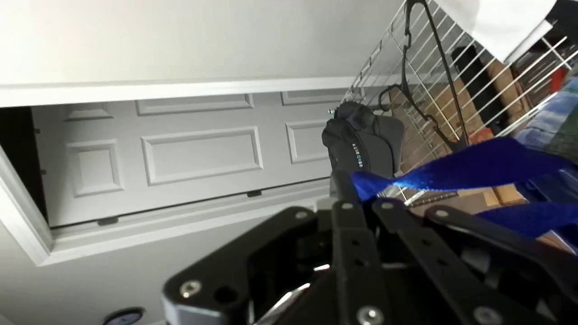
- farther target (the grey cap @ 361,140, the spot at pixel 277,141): the spot at pixel 277,141
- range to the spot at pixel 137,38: 33.0 in
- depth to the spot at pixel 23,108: 54.5 in
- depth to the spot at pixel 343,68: 48.1 in
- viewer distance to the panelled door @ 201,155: 65.8 in
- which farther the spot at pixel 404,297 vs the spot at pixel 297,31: the spot at pixel 297,31
